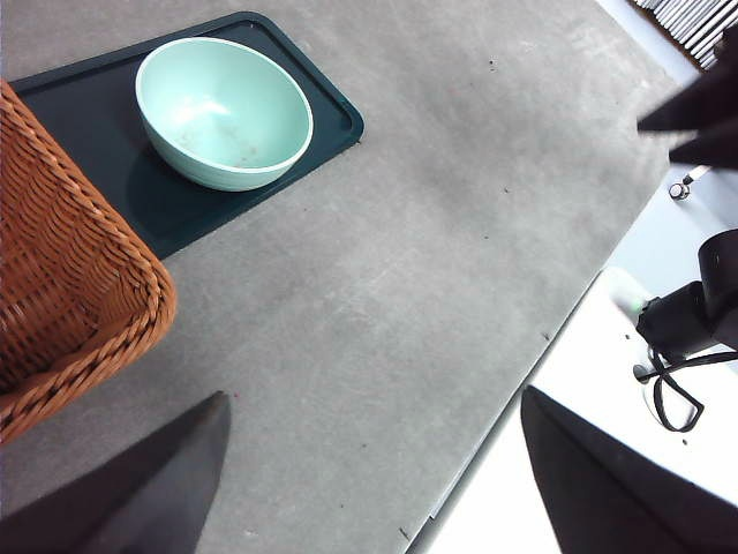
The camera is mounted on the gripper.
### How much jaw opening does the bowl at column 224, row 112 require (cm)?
12.0

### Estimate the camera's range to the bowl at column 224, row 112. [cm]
42.4

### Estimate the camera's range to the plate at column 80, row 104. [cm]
38.4

